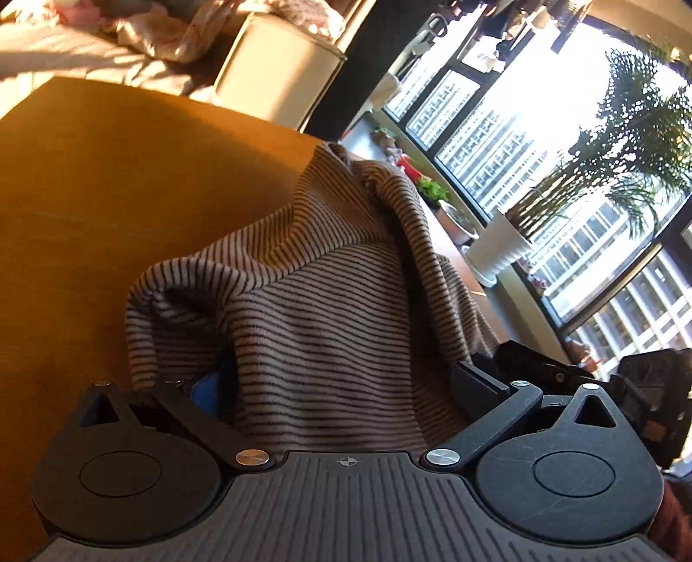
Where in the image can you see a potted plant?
(497,255)

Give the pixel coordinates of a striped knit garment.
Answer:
(328, 302)

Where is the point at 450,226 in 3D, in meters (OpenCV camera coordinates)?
(0.706, -0.403, 2.103)

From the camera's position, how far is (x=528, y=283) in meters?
1.881

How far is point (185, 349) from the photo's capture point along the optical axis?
0.123 metres

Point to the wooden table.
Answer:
(108, 182)

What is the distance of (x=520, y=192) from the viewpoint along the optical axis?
2157 millimetres

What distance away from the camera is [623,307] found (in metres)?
1.429

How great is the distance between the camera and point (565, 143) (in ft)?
5.868

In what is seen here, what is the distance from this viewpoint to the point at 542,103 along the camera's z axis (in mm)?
1902

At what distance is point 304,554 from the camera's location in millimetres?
36

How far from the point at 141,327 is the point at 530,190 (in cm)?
206.2

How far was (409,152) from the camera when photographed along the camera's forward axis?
2.923m

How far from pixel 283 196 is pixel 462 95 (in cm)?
310.7

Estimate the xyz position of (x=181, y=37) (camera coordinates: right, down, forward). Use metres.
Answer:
(-0.389, -0.585, 0.516)

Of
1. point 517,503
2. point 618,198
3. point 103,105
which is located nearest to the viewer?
point 517,503

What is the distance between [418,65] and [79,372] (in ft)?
13.451

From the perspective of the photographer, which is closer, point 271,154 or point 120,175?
point 120,175

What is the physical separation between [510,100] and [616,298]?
5.894 feet

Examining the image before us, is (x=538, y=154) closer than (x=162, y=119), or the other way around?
(x=162, y=119)
